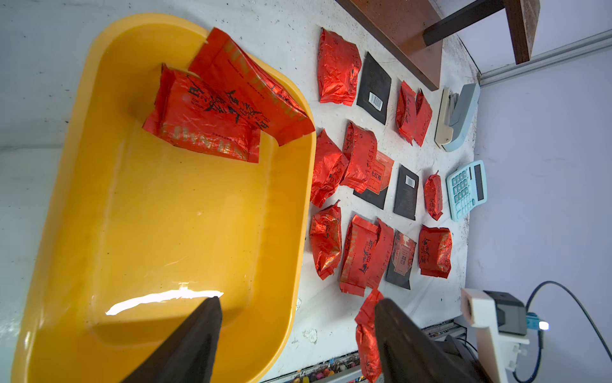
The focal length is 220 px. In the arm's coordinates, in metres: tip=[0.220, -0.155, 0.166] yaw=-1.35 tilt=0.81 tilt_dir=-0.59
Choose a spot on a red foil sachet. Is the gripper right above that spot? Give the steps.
Red foil sachet: at (338, 53)
Where the gripper would land: (211, 250)
Offset right in the image ≈ 0.146 m
Offset up in the image ≈ 0.226 m
Image right, in the arm's axes = (cos(yaw), sin(yaw)) = (cos(-1.35), sin(-1.35)) = (0.219, -0.976)
Image up, in the arm's axes = (-sin(yaw), cos(yaw)) = (0.976, 0.219)
Move = offset right * image right + offset up * image up = 0.146 * (0.219, -0.976) + 0.226 * (0.976, 0.219) = (0.253, -0.093) m
New position = tip + move = (0.220, -0.155) + (0.253, -0.093) = (0.473, -0.248) m
Distance to move = sqrt(0.253^2 + (-0.093)^2) = 0.270 m
Lined up (within 0.02 m)? 0.270 >= 0.02, so no
